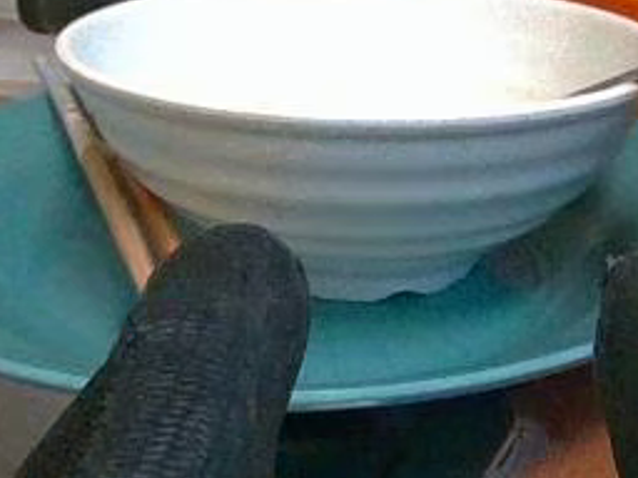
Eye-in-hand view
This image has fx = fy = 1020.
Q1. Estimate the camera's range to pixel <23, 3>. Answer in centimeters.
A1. About 47.9cm.

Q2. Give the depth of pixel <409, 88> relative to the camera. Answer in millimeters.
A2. 335mm or so.

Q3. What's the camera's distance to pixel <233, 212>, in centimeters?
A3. Roughly 23.2cm.

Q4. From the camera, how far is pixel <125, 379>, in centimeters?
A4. Somewhere near 7.2cm.

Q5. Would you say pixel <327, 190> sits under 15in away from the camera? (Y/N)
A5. Y

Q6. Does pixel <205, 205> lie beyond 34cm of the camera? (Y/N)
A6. N

